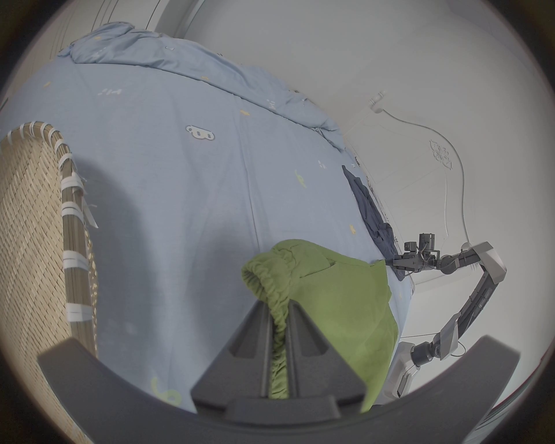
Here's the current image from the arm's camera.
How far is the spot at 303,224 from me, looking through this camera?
276 millimeters.
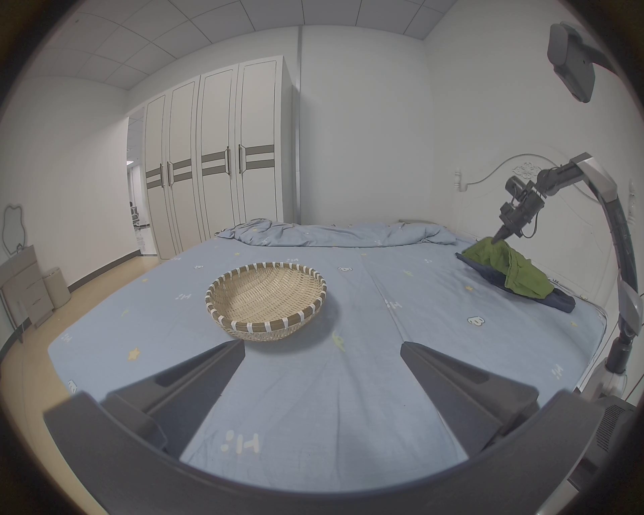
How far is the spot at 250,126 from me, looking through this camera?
1118 millimeters.
